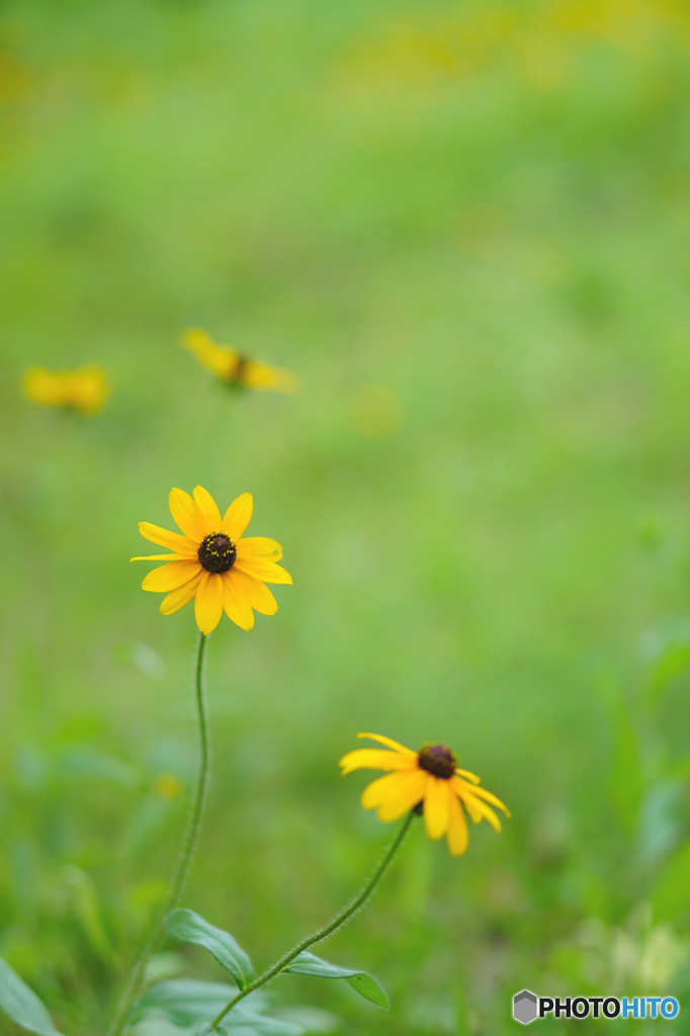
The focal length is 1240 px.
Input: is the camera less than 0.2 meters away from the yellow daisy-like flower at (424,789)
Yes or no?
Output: no
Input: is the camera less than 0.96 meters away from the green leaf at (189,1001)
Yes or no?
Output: yes
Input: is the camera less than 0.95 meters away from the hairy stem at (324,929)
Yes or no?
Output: yes
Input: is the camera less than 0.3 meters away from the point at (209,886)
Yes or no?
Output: no
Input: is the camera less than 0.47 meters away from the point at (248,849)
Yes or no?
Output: no
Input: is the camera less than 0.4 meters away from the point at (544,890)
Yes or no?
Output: no
